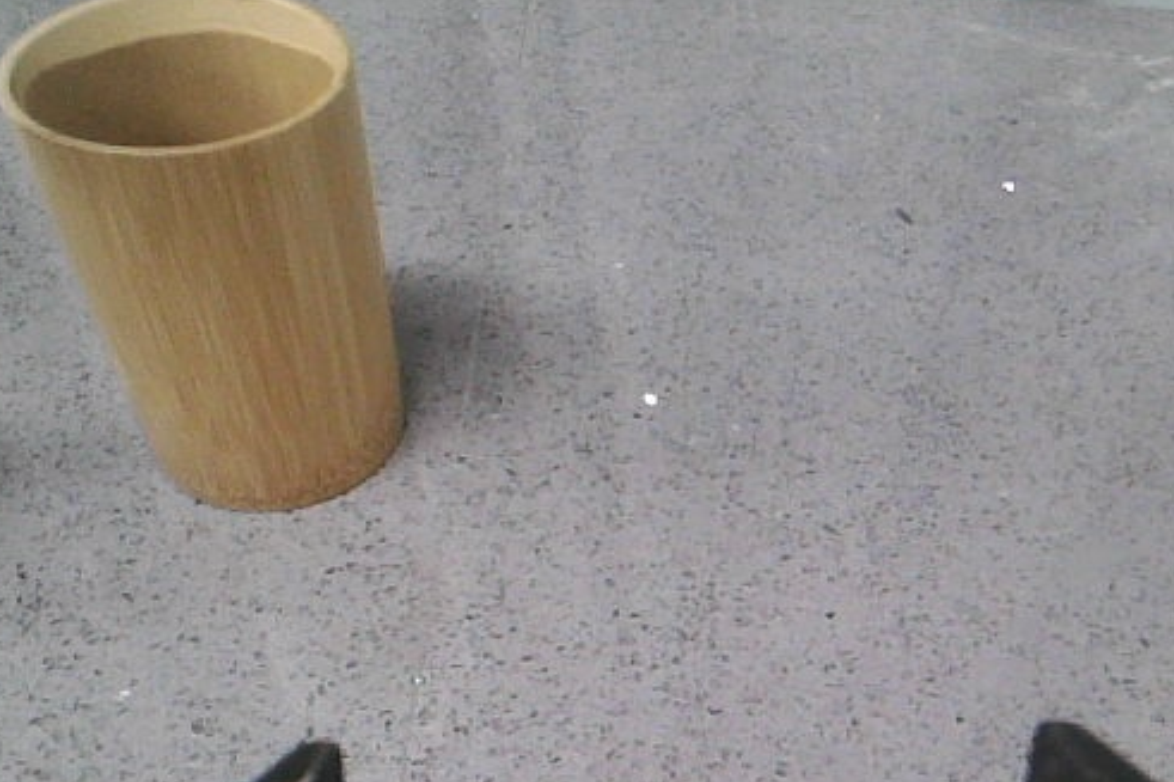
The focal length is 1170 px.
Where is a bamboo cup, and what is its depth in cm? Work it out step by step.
Position in the image: (209, 240)
Edges: (90, 303), (371, 177)
Size in the image = √((371 - 90)² + (303 - 177)²) = 308 px
Real size ≈ 7.8 cm
Distance = focal length × real size / size in the image = 1170 × 7.8 / 308 = 29.6 cm
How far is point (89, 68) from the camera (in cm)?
30.6
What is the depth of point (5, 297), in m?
0.42
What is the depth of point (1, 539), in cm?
35.0
